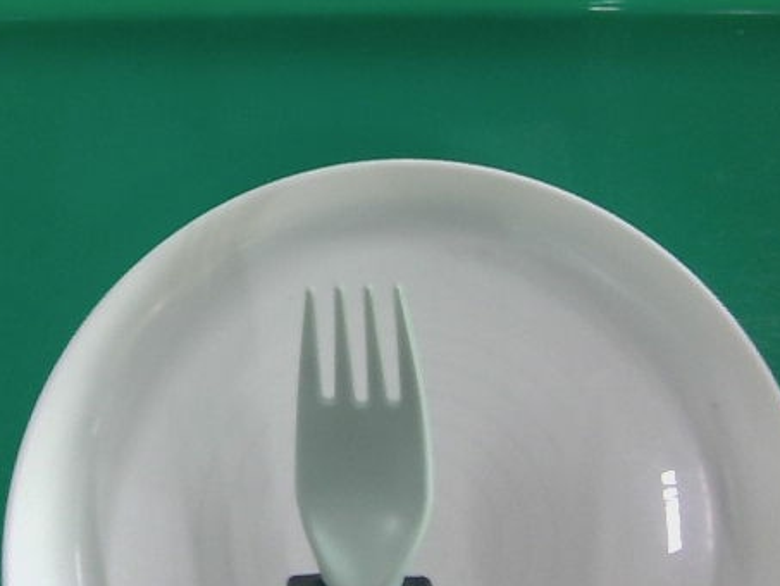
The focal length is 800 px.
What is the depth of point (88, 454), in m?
0.19
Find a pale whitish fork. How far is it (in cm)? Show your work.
Pixel: (362, 448)
Edge pixels: (297, 445), (429, 445)
Size in pixels = 429 - 297 = 132 px
Physical size ≈ 2.6 cm
Distance = focal length * physical size / size in pixels = 800 * 2.6 / 132 = 15.8 cm
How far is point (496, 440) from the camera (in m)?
0.20
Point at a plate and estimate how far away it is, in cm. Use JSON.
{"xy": [619, 452], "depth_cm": 19.6}
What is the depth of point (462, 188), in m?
0.19
